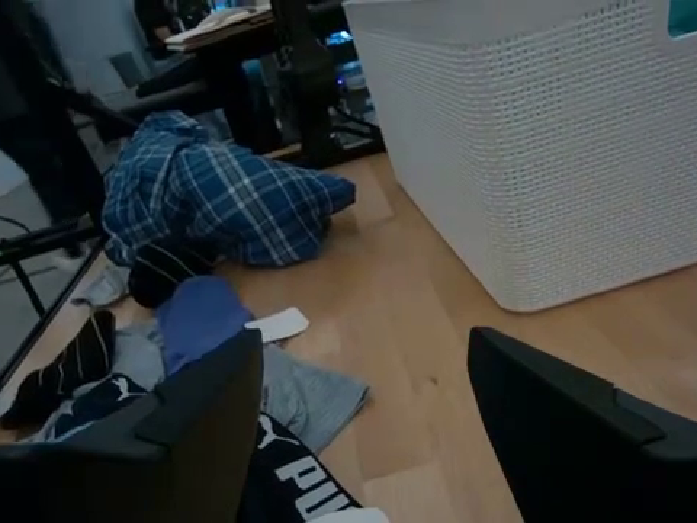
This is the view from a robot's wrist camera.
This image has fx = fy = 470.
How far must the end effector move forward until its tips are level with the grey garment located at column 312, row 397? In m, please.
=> The grey garment located at column 312, row 397 is 0.182 metres ahead.
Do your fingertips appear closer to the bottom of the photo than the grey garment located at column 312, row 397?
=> No.
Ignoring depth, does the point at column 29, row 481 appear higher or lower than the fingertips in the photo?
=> In the photo, the point at column 29, row 481 appears lower than the fingertips.
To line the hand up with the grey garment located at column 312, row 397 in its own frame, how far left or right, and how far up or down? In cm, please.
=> Move the gripper 1.5 centimetres to the left and 14.9 centimetres down.
